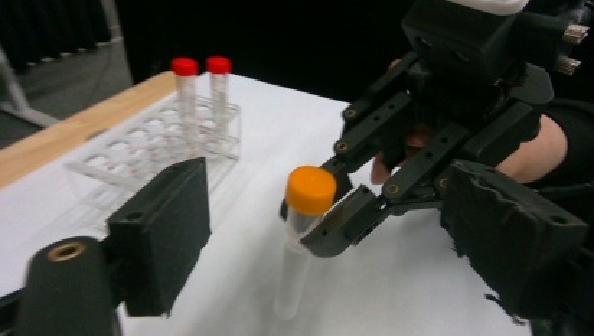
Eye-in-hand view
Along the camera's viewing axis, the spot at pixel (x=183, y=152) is 28.2 cm out.
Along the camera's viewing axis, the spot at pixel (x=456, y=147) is 14.1 cm out.
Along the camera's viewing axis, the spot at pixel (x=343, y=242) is 14.8 cm out.
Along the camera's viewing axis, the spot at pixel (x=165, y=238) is 7.5 cm out.
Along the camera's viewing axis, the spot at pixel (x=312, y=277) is 27.1 cm out.
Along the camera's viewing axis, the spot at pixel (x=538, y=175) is 21.0 cm out.
